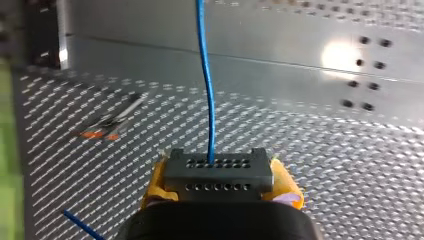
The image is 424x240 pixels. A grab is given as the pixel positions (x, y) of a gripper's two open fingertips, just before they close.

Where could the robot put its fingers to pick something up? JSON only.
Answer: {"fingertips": [[81, 125], [132, 127]]}

